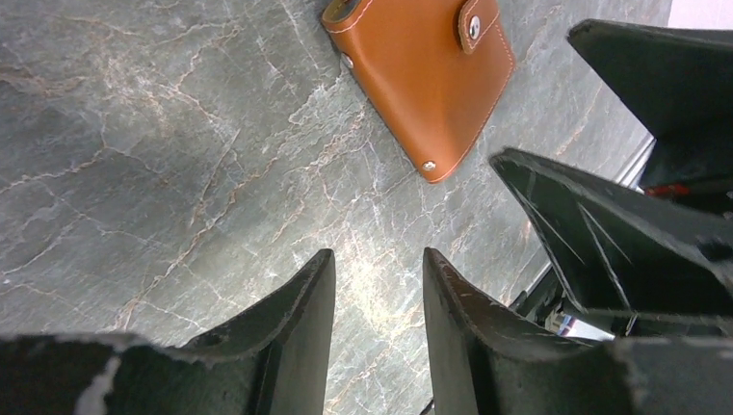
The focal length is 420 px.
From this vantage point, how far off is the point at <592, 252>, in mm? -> From where the picture was taken, the point at <592, 252> is about 169 mm away.
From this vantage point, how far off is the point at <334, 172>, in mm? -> From where the picture was taken, the point at <334, 172> is about 179 mm away.
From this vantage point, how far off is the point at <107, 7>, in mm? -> From where the picture was taken, the point at <107, 7> is about 109 mm away.
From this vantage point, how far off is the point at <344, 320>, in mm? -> From where the picture was taken, the point at <344, 320> is about 212 mm away.
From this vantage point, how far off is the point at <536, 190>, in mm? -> From where the picture was taken, the point at <536, 190> is about 163 mm away.
